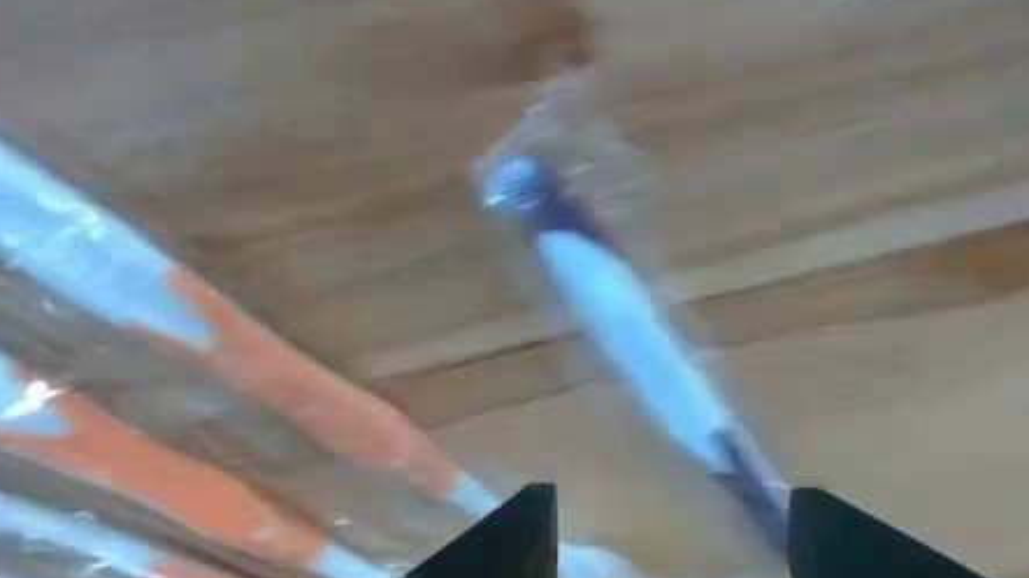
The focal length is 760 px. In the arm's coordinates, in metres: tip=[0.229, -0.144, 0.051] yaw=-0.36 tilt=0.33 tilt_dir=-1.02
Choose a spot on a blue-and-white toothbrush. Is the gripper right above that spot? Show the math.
Blue-and-white toothbrush: pixel (630, 340)
Spot straight below the gripper: (594, 383)
Offset right in the picture ≈ 0.007 m
Offset up in the picture ≈ 0.009 m
Picture right, in the arm's axes = (cos(yaw), sin(yaw)) = (cos(-0.36), sin(-0.36)) = (0.936, -0.352)
Picture up, in the arm's axes = (-sin(yaw), cos(yaw)) = (0.352, 0.936)
Move = offset right × picture right + offset up × picture up = 0.007 × (0.936, -0.352) + 0.009 × (0.352, 0.936) = (0.010, 0.006) m
Goal = tip + move = (0.229, -0.144) + (0.010, 0.006) = (0.239, -0.138) m
Distance to move = √(0.010² + 0.006²) = 0.012 m
Lined up (within 0.02 m)? 0.012 < 0.02, so yes
